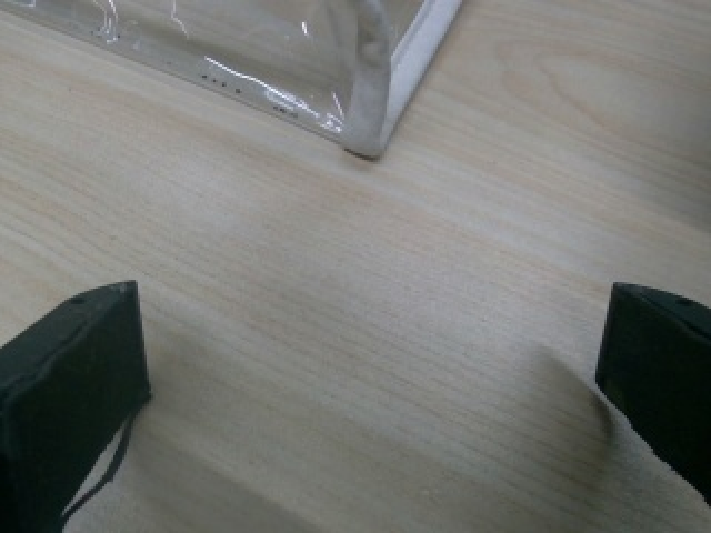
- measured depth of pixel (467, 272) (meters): 0.117
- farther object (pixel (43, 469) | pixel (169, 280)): pixel (169, 280)
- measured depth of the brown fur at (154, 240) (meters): not found
